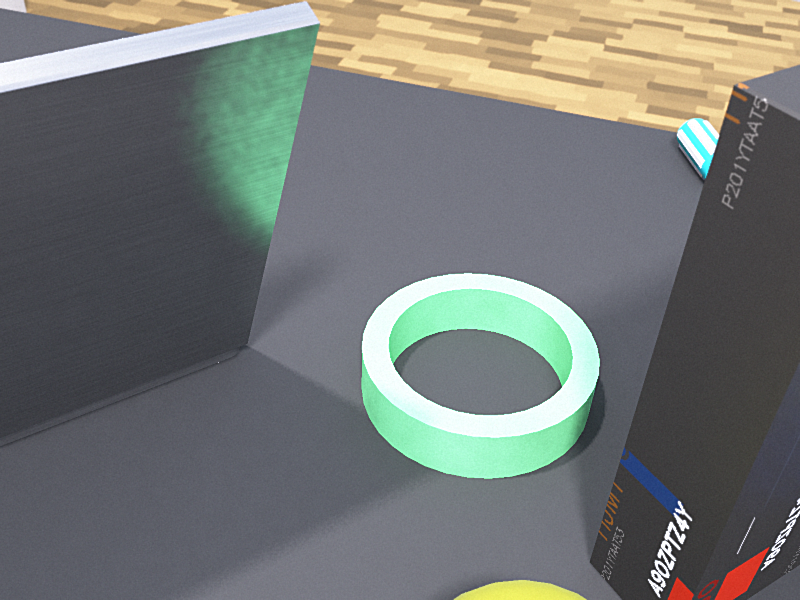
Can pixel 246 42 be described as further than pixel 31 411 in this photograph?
No

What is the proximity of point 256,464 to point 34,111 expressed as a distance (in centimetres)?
17.9

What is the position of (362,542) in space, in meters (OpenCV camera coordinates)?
(-0.014, 0.087, 0.317)

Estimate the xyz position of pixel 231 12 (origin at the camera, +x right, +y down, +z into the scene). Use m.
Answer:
(-0.498, -0.850, 2.599)

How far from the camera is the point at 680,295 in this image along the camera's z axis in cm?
23.0

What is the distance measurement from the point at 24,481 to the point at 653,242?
1.056 feet

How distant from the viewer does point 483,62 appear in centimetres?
239.7

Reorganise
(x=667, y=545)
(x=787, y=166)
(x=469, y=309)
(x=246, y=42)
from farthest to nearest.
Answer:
(x=469, y=309)
(x=667, y=545)
(x=246, y=42)
(x=787, y=166)

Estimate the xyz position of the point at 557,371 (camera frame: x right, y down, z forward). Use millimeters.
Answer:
(69, 31, 385)

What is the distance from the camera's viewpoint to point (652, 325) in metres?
0.41

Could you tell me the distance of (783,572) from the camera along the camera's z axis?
0.31 meters

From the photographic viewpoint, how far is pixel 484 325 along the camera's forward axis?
0.41 m

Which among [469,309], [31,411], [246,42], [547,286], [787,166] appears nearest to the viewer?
[787,166]

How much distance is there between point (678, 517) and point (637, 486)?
1.7cm

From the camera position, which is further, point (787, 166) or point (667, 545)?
point (667, 545)

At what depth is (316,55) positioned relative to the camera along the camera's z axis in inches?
94.28

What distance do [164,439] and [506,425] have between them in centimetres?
13.6

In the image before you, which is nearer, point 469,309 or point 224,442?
point 224,442

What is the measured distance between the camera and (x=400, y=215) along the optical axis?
0.48 metres

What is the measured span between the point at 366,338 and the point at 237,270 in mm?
69

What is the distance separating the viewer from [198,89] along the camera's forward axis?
22.4 centimetres

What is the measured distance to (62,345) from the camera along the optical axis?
302 mm

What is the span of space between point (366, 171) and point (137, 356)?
0.694 feet
